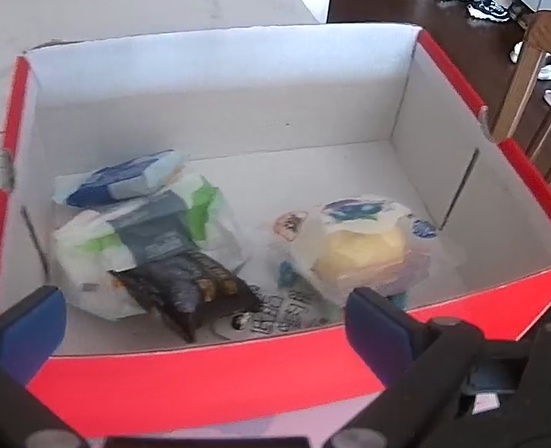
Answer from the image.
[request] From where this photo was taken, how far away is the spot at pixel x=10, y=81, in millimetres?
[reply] The spot at pixel x=10, y=81 sits about 430 millimetres away.
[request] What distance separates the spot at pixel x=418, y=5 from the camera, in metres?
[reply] About 2.313 metres.
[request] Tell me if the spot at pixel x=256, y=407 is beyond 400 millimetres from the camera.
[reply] nope
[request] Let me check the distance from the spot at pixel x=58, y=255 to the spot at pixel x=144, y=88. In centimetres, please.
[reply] About 12.6 centimetres, straight-line.
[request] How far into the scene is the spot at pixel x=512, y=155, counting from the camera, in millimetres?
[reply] 268 millimetres.
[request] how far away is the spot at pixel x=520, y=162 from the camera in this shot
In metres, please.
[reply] Around 0.262 metres.
